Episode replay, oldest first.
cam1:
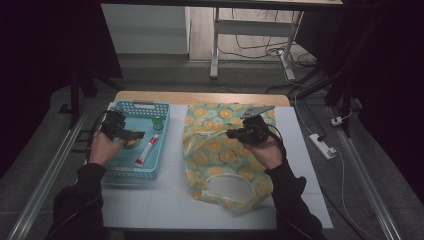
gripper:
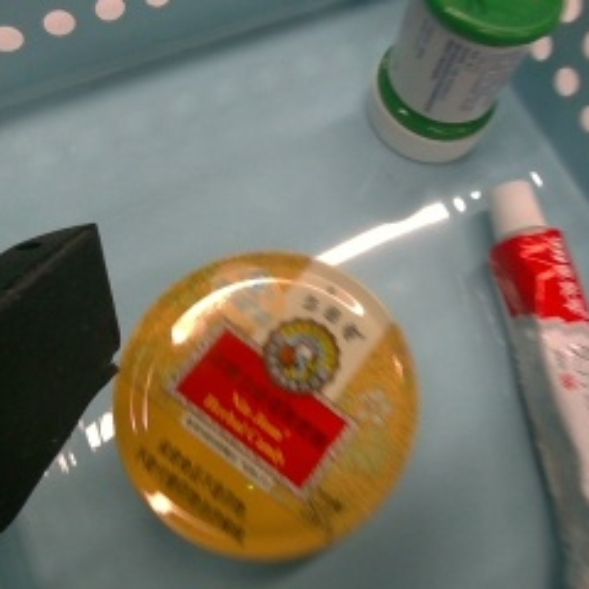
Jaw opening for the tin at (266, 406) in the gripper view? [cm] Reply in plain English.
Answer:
6.9 centimeters or so.
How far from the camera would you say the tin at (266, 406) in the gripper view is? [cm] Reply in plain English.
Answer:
It's roughly 12.2 centimeters from the lens.
